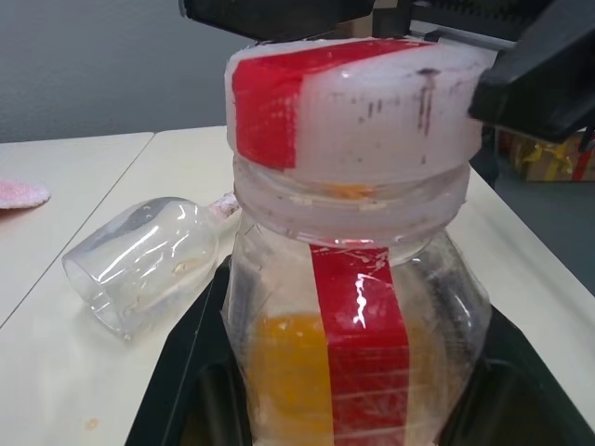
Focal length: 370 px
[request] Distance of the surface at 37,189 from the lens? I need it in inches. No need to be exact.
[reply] 15 in
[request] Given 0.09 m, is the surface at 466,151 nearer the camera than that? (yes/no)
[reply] yes
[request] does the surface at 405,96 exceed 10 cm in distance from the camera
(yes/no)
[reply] no
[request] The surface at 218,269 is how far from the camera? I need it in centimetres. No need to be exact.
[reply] 8 cm
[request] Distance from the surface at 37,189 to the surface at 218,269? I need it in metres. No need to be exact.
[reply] 0.41 m
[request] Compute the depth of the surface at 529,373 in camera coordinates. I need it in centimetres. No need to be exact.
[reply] 6 cm
